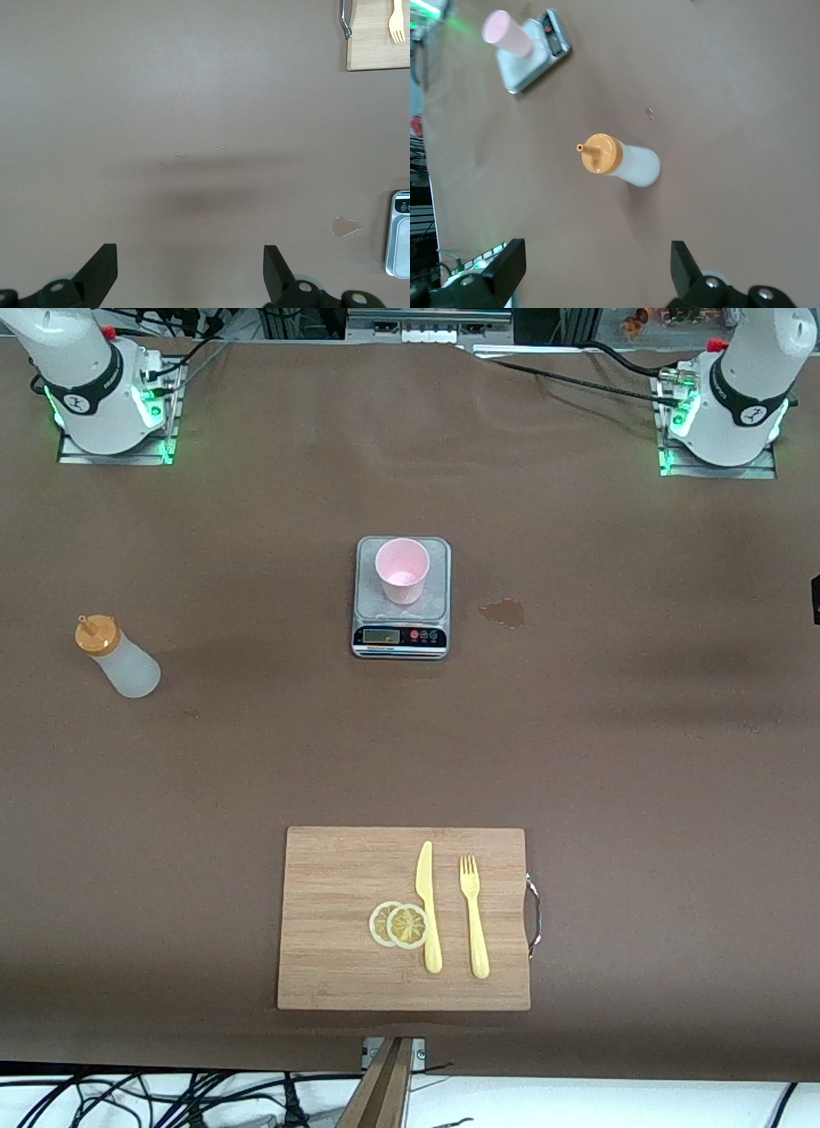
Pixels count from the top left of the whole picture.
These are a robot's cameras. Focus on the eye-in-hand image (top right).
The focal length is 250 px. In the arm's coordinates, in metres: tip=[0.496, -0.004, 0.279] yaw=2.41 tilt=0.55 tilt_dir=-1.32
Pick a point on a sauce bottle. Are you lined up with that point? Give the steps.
Sauce bottle: pixel (621, 163)
Where the gripper would land: (686, 217)
Error right in the picture ≈ -0.053 m
Error up in the picture ≈ 0.076 m
Picture right, in the arm's axes = (cos(yaw), sin(yaw)) = (cos(2.41), sin(2.41)) = (-0.744, 0.668)
Picture up, in the arm's axes = (-sin(yaw), cos(yaw)) = (-0.668, -0.744)
Move = error right × picture right + error up × picture up = -0.053 × (-0.744, 0.668) + 0.076 × (-0.668, -0.744) = (-0.011, -0.092) m
Target = tip + move = (0.496, -0.004) + (-0.011, -0.092) = (0.485, -0.096) m
Length of the move = √((-0.011)² + (-0.092)²) = 0.093 m
Lined up (within 0.02 m)? 0.093 ≥ 0.02, so no
